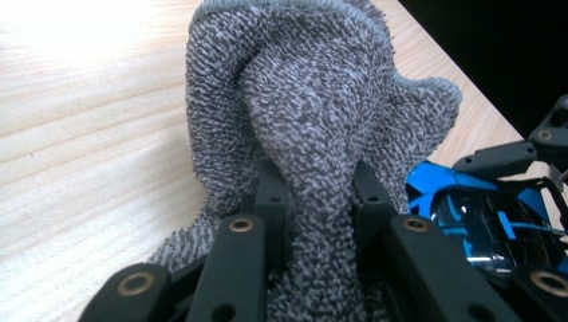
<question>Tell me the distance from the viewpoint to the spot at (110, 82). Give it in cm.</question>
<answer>15.6</answer>
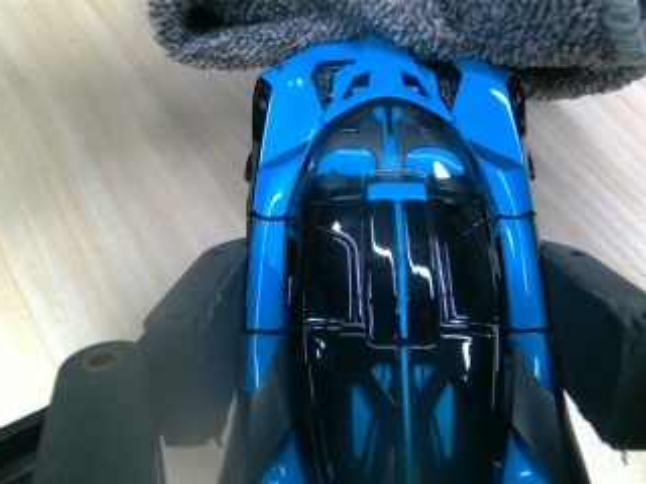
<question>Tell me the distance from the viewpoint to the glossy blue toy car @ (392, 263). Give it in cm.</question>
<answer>7.6</answer>
